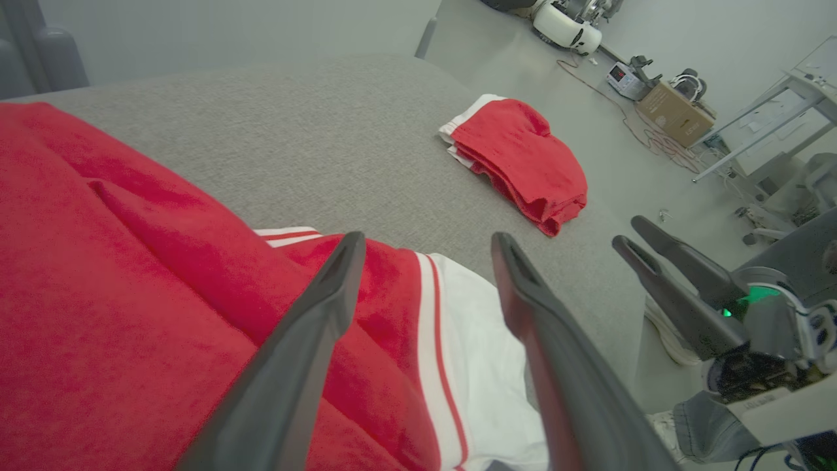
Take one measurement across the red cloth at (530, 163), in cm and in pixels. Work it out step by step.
Physical size ≈ 16.7 cm
Edge pixels: (473, 114), (582, 208)
Apparent size = √((582 − 473)² + (208 − 114)²) = 144 px
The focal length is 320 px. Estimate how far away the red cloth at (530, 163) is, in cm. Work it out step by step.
Distance = focal length × physical size ÷ apparent size = 320 × 16.7 ÷ 144 = 37.1 cm
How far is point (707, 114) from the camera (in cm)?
267.2
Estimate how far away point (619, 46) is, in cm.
339.3
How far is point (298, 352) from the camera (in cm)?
6.8
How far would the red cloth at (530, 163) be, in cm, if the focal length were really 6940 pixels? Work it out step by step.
Distance = focal length × physical size ÷ apparent size = 6940 × 16.7 ÷ 144 = 804.8 cm
